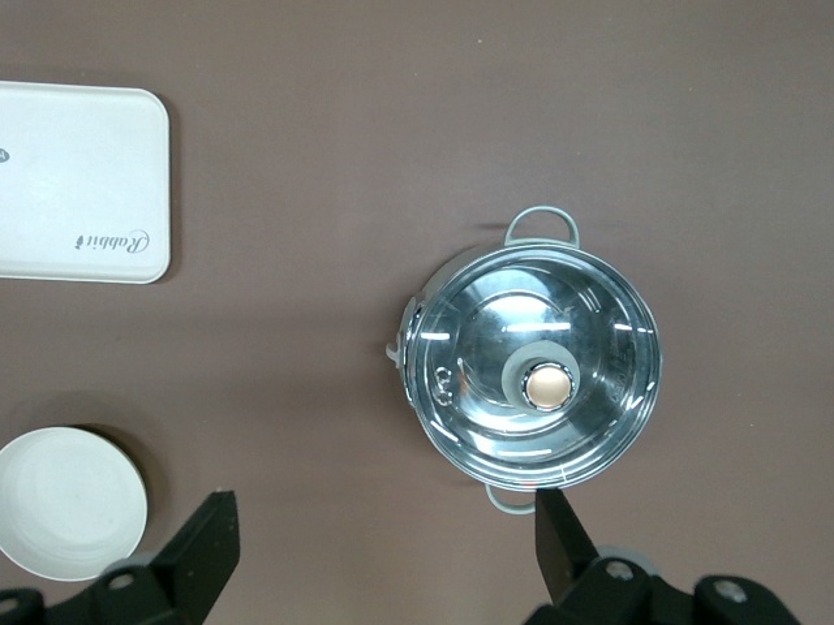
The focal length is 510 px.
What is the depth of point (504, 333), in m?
0.584
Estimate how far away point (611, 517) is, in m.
0.642
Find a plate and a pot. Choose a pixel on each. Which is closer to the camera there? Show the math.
Plate: at (71, 501), depth ≈ 63.6 cm
Pot: at (533, 378), depth ≈ 43.3 cm
Compare the depths: 43.3 < 63.6
Closer to the camera: pot
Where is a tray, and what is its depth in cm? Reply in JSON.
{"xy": [82, 181], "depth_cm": 58.1}
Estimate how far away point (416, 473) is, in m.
0.635
